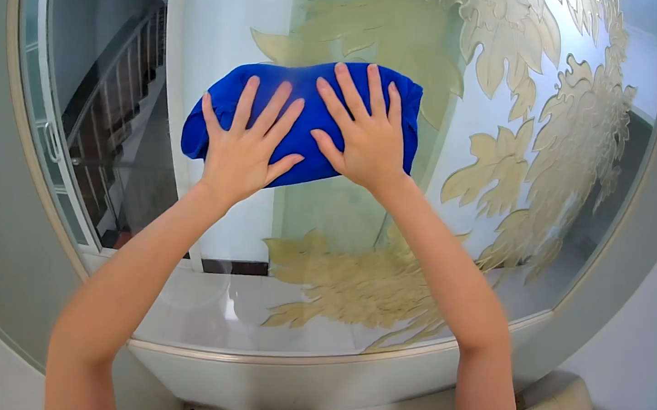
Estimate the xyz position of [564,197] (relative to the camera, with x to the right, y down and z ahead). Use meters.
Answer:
(0.567, -0.012, 0.493)

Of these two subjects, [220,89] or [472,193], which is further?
[472,193]

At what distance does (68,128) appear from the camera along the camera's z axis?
1.33 metres

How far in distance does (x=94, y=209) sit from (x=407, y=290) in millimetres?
2426

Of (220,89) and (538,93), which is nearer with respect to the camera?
(220,89)

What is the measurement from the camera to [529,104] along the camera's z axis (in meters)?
0.35

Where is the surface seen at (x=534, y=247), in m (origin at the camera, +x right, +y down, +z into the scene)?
(0.547, 0.115, 0.590)

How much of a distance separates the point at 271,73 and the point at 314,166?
125 millimetres

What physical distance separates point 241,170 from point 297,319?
16.37 inches

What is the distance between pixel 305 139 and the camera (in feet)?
1.07

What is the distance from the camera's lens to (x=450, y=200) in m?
0.44

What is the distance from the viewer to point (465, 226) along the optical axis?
0.48m

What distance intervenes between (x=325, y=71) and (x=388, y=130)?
4.07 inches

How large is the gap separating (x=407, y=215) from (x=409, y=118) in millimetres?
118

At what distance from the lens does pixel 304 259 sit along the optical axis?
4.673ft

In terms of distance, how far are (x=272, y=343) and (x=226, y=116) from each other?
156.4 centimetres

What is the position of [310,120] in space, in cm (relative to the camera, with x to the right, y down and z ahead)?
(-2.0, -9.8, 31.7)

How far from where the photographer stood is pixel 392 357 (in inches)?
31.74

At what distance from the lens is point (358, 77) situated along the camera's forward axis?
11.51 inches

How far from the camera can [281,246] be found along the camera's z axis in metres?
1.43
